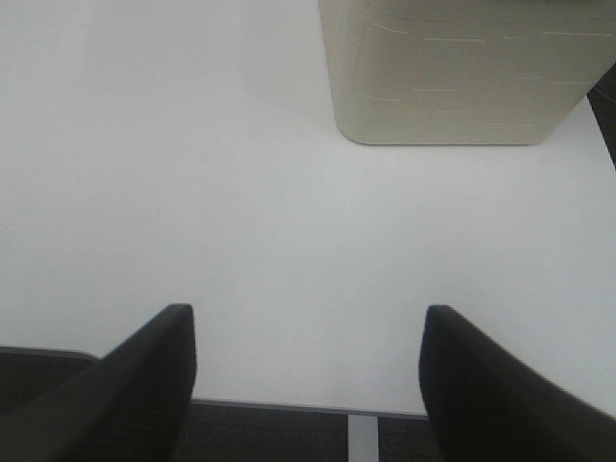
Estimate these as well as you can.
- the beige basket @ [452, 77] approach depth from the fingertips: 0.231 m
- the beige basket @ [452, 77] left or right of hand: Right
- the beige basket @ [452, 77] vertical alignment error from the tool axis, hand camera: Up 0.042 m
